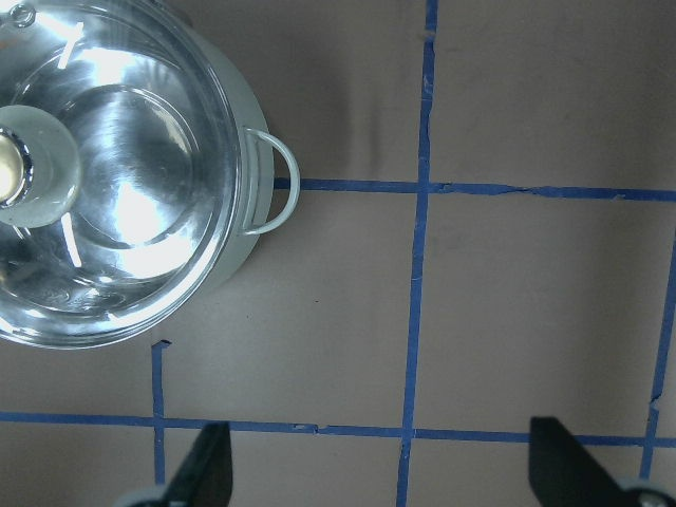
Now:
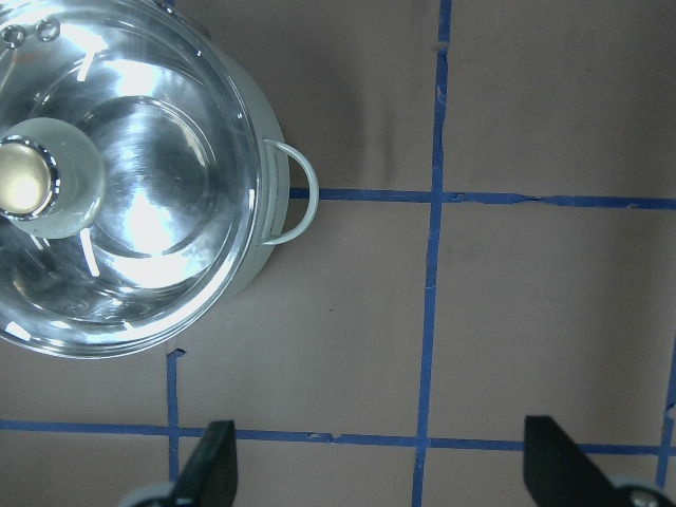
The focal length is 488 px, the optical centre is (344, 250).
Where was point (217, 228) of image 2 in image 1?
[199, 218]
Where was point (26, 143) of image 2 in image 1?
[0, 131]
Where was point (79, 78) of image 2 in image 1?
[60, 67]
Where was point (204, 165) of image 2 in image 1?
[187, 154]
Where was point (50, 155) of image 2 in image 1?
[23, 143]
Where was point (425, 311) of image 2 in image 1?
[411, 302]
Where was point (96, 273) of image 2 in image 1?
[78, 263]
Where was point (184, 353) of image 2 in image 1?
[169, 344]
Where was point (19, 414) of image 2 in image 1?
[4, 405]
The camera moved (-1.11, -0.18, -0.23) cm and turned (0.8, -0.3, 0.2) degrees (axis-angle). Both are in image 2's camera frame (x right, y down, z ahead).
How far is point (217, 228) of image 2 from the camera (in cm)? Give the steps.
In image 1: (199, 218)
Lens distortion: small
Corrected for the turn = (199, 218) rotated by (-0.8, 0.3, -0.2) degrees = (202, 225)
Shift in x = 202 − 217 = -15 px
Pixels from centre = 202 − 344 = -142 px
Depth = (focal length × move right − pixels from centre × move ahead) ÷ shift = (488 × (-1.11) − (-142) × (-0.23)) ÷ (-15) = (-541.68 − 32.66) ÷ (-15) = -574.34 ÷ (-15) = 38.3 cm
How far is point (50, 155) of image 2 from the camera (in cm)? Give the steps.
In image 1: (23, 143)
Lens distortion: small
Corrected for the turn = (23, 143) rotated by (-0.8, 0.3, -0.2) degrees = (27, 152)
Shift in x = 27 − 50 = -23 px
Pixels from centre = 27 − 344 = -317 px
Depth = (focal length × move right − pixels from centre × move ahead) ÷ shift = (488 × (-1.11) − (-317) × (-0.23)) ÷ (-23) = (-541.68 − 72.91) ÷ (-23) = -614.59 ÷ (-23) = 26.7 cm
